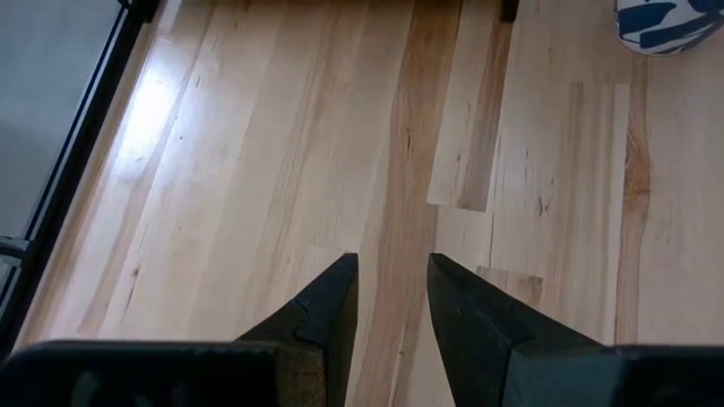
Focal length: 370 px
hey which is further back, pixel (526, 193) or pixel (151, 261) pixel (151, 261)
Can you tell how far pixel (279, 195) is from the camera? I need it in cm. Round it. 32cm
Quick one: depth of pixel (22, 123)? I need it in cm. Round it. 42cm
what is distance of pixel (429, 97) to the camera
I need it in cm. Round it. 30cm
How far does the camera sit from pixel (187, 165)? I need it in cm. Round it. 35cm
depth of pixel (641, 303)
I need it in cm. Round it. 23cm
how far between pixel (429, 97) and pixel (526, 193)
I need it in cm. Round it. 11cm
